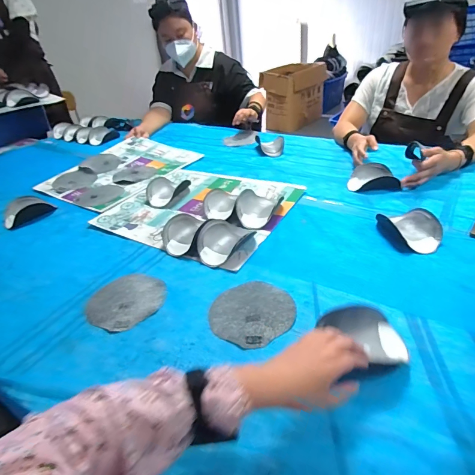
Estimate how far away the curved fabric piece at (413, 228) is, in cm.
72.0
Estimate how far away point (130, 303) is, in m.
0.666
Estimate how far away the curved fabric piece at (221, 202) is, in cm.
90.5
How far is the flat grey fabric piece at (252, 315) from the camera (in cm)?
60.7
